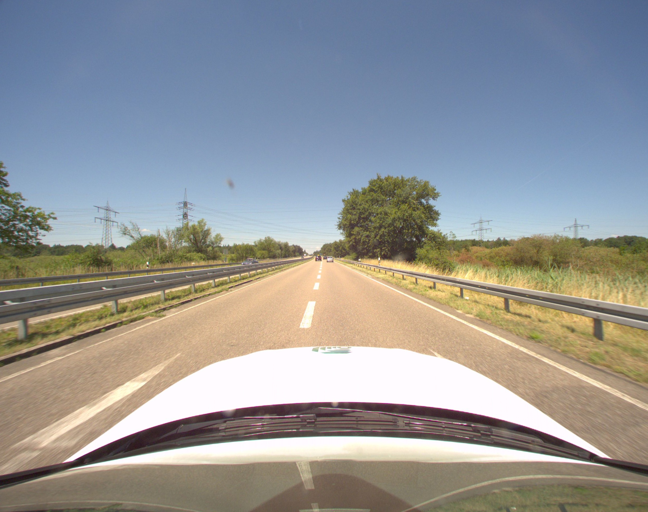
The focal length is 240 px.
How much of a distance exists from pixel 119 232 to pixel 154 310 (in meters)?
43.7

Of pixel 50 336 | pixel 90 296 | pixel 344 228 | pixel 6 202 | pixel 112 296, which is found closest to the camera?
pixel 50 336

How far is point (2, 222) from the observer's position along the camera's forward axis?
57.0 ft

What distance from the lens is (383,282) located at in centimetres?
1394

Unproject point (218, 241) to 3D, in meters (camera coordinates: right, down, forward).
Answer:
(-27.99, -3.30, 61.85)

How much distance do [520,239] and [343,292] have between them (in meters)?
38.2

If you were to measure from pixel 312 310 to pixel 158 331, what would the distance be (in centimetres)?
359

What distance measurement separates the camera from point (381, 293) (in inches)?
383

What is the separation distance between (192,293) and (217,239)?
56.3m

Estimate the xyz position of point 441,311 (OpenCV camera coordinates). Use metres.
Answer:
(2.97, 1.49, 6.39)

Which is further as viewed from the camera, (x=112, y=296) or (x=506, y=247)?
(x=506, y=247)

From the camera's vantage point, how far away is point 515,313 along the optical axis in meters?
5.78

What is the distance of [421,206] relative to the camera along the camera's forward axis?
38.8m

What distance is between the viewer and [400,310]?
21.7 ft

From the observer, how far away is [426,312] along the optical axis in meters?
6.40

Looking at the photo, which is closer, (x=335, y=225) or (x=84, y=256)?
(x=84, y=256)

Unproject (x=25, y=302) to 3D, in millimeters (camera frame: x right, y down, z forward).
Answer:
(-5492, 865, 4392)

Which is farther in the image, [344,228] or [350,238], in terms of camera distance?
[344,228]

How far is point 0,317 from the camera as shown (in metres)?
4.09

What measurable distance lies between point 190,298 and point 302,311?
15.5 feet

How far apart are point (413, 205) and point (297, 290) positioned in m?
30.3

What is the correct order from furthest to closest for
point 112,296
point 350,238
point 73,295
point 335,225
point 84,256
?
point 335,225
point 350,238
point 84,256
point 112,296
point 73,295

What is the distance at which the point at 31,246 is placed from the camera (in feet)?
59.9
